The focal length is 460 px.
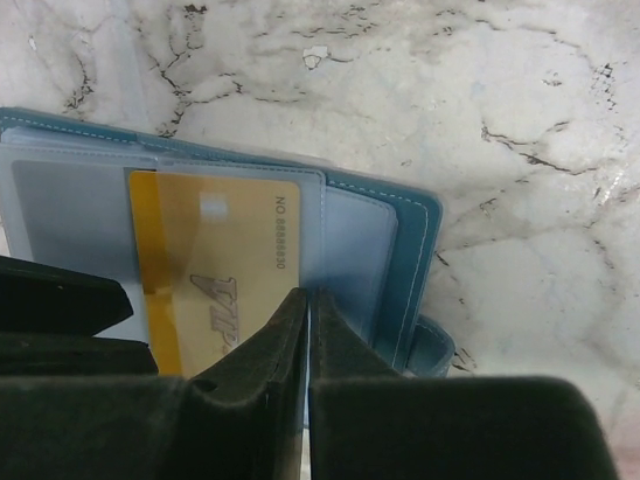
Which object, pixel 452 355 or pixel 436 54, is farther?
pixel 452 355

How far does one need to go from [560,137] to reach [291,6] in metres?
0.08

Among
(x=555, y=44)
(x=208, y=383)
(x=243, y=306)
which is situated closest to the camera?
(x=208, y=383)

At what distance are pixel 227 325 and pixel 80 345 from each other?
0.05 meters

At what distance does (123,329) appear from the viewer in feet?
0.56

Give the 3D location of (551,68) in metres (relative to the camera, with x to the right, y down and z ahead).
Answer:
(0.056, -0.041, 0.108)

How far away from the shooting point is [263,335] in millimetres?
102

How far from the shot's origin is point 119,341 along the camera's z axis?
0.409 ft

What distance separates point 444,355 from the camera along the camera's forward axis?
0.459 feet

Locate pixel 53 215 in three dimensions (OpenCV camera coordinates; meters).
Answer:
(-0.092, -0.008, 0.159)

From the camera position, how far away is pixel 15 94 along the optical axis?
0.16m

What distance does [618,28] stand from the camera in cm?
10.1

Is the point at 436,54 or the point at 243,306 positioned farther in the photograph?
the point at 243,306

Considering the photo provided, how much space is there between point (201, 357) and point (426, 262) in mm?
90

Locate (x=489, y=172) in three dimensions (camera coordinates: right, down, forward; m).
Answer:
(0.046, -0.018, 0.122)

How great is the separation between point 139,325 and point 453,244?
11.6 cm

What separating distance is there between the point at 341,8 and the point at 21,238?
0.447 ft

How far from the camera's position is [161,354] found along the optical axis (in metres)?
0.17

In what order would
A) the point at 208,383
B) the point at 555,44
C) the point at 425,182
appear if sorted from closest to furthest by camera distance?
the point at 208,383
the point at 555,44
the point at 425,182

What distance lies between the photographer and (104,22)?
140 millimetres

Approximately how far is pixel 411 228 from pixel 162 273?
0.09m

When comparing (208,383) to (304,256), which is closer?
(208,383)

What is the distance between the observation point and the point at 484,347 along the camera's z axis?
0.476ft
